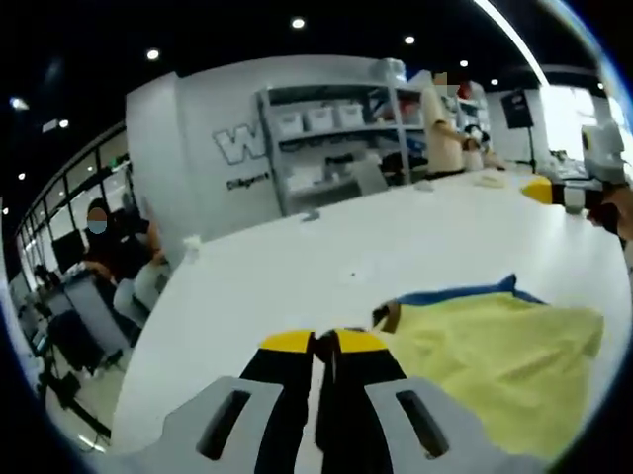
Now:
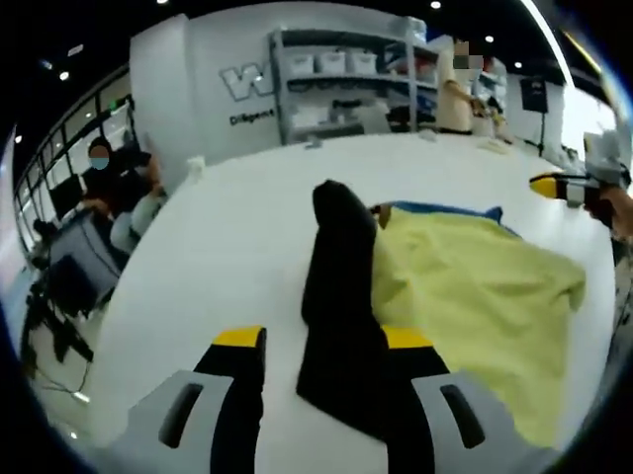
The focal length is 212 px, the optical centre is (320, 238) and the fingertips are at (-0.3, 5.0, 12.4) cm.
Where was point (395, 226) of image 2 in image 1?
[405, 327]
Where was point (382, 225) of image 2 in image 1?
[391, 330]
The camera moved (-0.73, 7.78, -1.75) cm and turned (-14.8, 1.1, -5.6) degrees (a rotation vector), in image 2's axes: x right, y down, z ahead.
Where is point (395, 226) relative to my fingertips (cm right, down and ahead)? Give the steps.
In image 1: (405, 327)
Lens distortion: too large to triangulate
Depth ≈ 28.6 cm
Right of the camera ≈ 10.5 cm
Down from the camera ≈ -1.6 cm
Offset = (right, down, depth) - fingertips = (10.5, -1.6, 28.6) - (-0.3, 5.0, 12.4) = (10.8, -6.6, 16.2) cm
Would closing now pinch that exact spot? no
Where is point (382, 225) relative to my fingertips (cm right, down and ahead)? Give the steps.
In image 1: (391, 330)
Lens distortion: too large to triangulate
Depth ≈ 28.9 cm
Right of the camera ≈ 8.7 cm
Down from the camera ≈ -1.7 cm
Offset = (right, down, depth) - fingertips = (8.7, -1.7, 28.9) - (-0.3, 5.0, 12.4) = (9.0, -6.7, 16.5) cm
Would closing now pinch that exact spot? no
